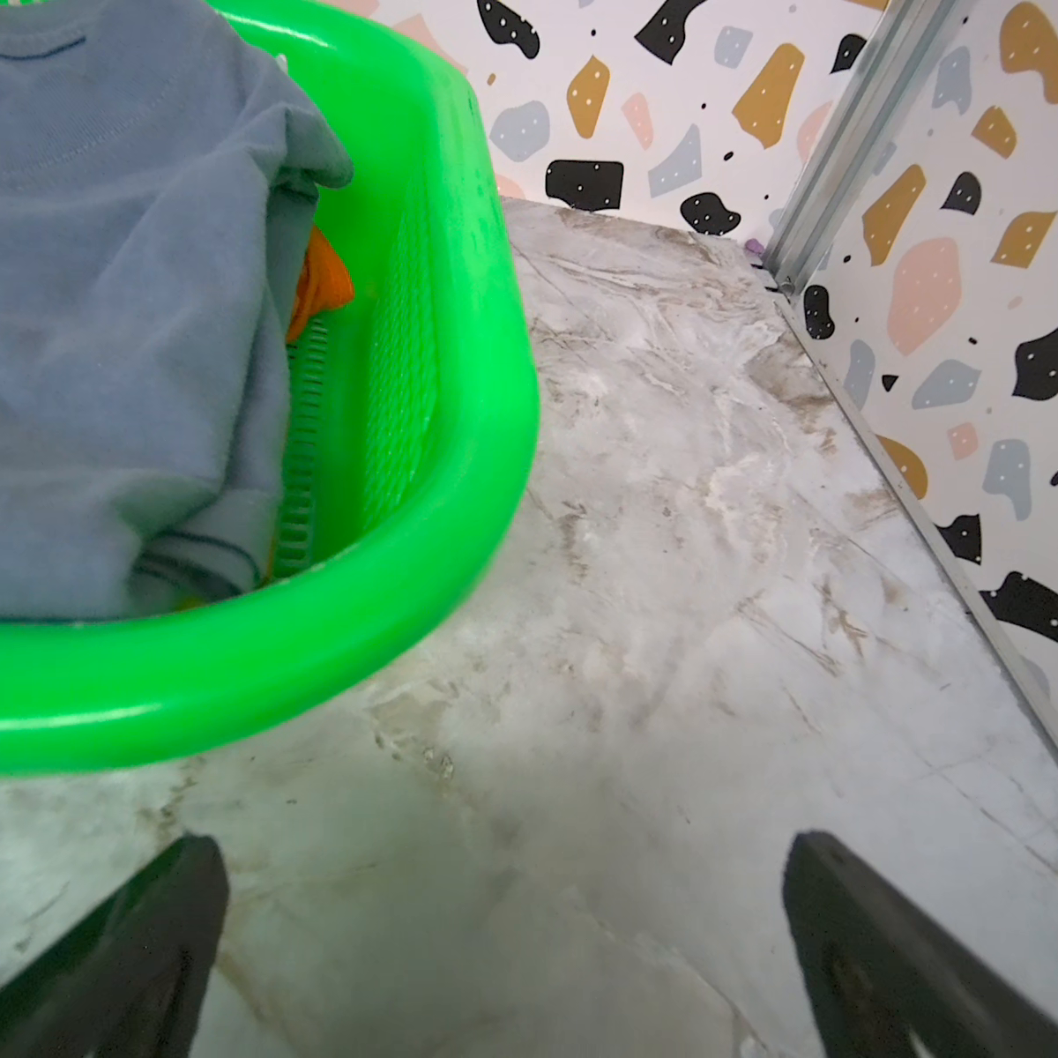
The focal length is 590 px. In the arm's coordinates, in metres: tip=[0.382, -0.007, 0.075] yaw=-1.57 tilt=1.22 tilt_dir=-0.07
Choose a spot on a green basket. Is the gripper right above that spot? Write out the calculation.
Green basket: pixel (30, 699)
Where the gripper would land: (461, 943)
Gap right in the picture ≈ -0.059 m
Gap up in the picture ≈ 0.002 m
Picture right, in the arm's axes = (cos(yaw), sin(yaw)) = (cos(-1.57), sin(-1.57)) = (0.001, -1.000)
Picture up, in the arm's axes = (-sin(yaw), cos(yaw)) = (1.000, 0.001)
Move = gap right × picture right + gap up × picture up = -0.059 × (0.001, -1.000) + 0.002 × (1.000, 0.001) = (0.002, 0.059) m
New position = tip + move = (0.382, -0.007) + (0.002, 0.059) = (0.384, 0.052) m
Length of the move = √(0.002² + 0.059²) = 0.059 m
Lined up (within 0.02 m)? 0.059 ≥ 0.02, so no
